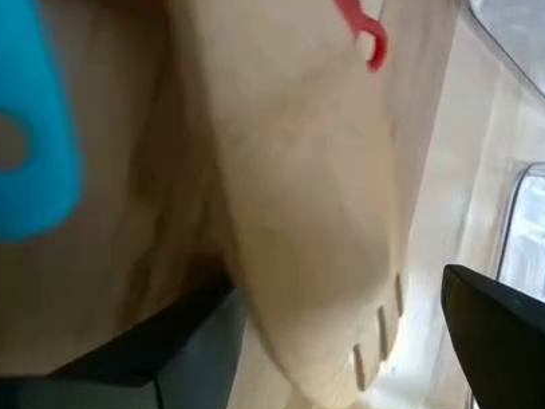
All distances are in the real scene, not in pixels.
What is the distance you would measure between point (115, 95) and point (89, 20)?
13mm

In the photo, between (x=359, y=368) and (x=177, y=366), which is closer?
(x=177, y=366)

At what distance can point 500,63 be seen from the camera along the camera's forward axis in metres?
0.17

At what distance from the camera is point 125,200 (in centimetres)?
8.5

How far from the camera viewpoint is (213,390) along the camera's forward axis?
0.266 feet

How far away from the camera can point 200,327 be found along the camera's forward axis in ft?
0.24

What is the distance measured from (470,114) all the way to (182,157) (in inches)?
4.92

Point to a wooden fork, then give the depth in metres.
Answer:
[301, 220], 0.075 metres

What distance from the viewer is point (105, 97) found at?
0.08 m

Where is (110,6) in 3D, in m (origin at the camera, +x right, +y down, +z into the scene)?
(-0.028, -0.035, 0.078)

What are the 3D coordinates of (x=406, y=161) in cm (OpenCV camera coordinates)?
(4.5, -1.4, 14.2)

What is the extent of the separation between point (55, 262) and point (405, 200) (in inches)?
4.23

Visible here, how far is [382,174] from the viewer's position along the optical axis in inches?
3.56

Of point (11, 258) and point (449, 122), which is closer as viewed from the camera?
point (11, 258)

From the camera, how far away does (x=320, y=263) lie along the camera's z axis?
0.08 meters

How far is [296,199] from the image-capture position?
73 millimetres

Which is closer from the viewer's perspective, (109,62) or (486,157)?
(109,62)

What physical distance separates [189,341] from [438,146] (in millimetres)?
120
